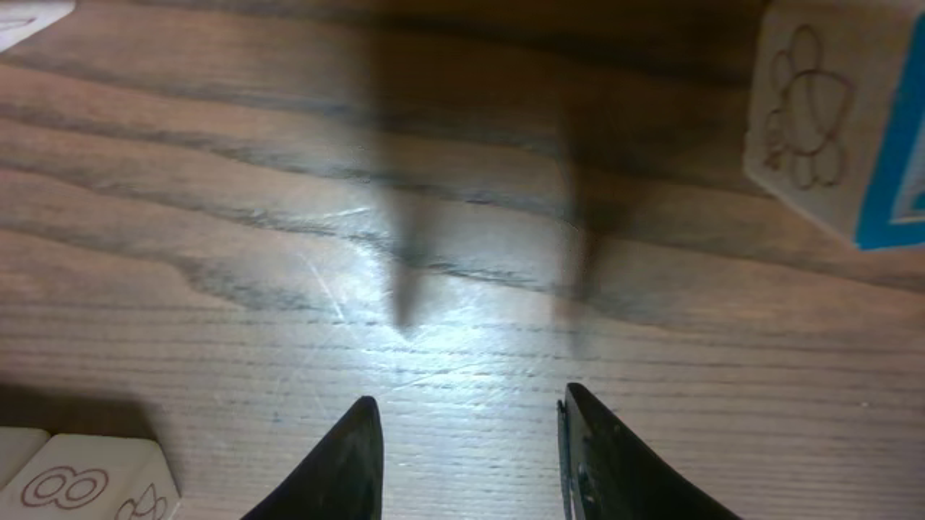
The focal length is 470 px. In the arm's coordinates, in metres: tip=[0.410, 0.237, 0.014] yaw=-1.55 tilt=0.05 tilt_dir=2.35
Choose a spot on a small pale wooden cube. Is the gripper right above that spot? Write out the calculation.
Small pale wooden cube: pixel (94, 477)
Spot straight below the gripper: (461, 361)
Error right in the image: about -0.098 m
Error up in the image: about -0.035 m
Image right, in the arm's axes = (cos(yaw), sin(yaw)) = (cos(-1.55), sin(-1.55)) = (0.021, -1.000)
Image up, in the arm's axes = (-sin(yaw), cos(yaw)) = (1.000, 0.021)
Move = error right * image right + error up * image up = -0.098 * (0.021, -1.000) + (-0.035) * (1.000, 0.021) = (-0.037, 0.097) m
New position = tip + move = (0.410, 0.237) + (-0.037, 0.097) = (0.373, 0.334) m
Distance to move = sqrt((-0.037)^2 + 0.097^2) = 0.104 m
Lined up (within 0.02 m)? 0.104 >= 0.02, so no
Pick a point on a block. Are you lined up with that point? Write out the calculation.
Block: pixel (836, 110)
Spot straight below the gripper: (461, 361)
Error right in the image: about 0.050 m
Error up in the image: about 0.064 m
Image right, in the arm's axes = (cos(yaw), sin(yaw)) = (cos(-1.55), sin(-1.55)) = (0.021, -1.000)
Image up, in the arm's axes = (-sin(yaw), cos(yaw)) = (1.000, 0.021)
Move = error right * image right + error up * image up = 0.050 * (0.021, -1.000) + 0.064 * (1.000, 0.021) = (0.065, -0.049) m
New position = tip + move = (0.410, 0.237) + (0.065, -0.049) = (0.475, 0.188) m
Distance to move = sqrt(0.065^2 + (-0.049)^2) = 0.081 m
Lined up (within 0.02 m)? 0.081 >= 0.02, so no
